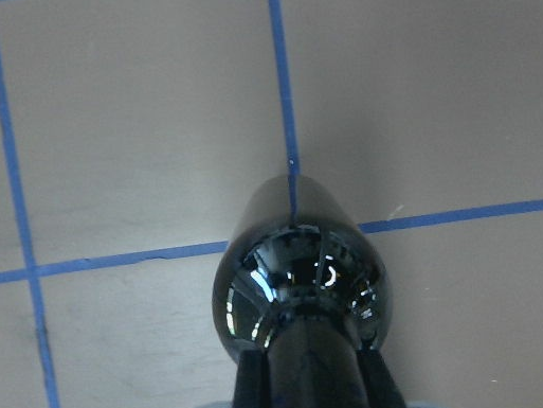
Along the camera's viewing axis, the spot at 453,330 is 44cm out.
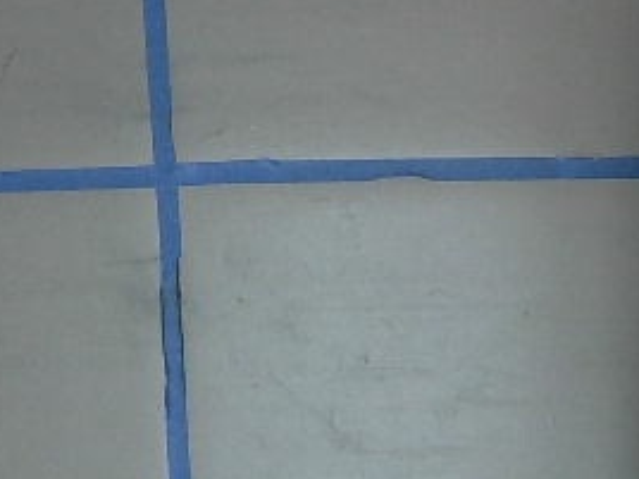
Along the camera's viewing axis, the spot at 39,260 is 52cm out.
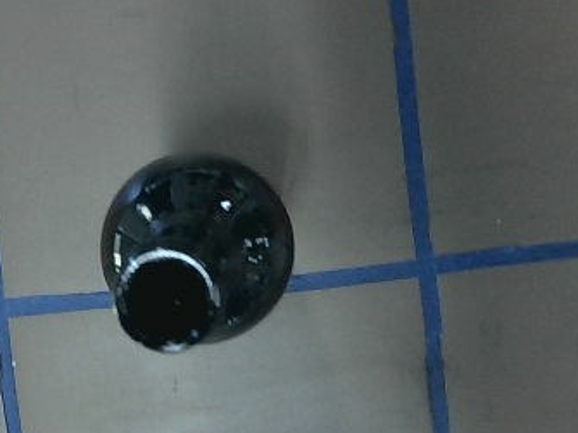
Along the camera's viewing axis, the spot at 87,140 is 44cm out.
